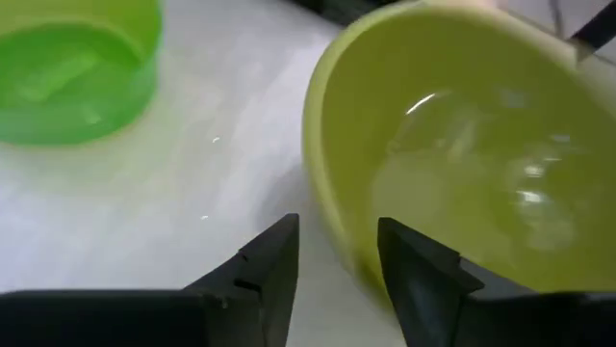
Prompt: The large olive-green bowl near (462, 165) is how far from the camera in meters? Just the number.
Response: 0.187

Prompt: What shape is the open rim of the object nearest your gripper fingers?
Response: Rounded, a curved oval

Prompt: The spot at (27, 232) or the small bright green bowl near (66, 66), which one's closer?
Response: spot at (27, 232)

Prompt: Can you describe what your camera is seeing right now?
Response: A large olive or yellow-green bowl fills much of the right side of the view, tilted so its inside is visible, and part of a bright green container shows at the upper left. They are over a pale, shiny surface with a few light reflections. Your dark gripper fingers are at the bottom, close to the rim of the larger bowl.

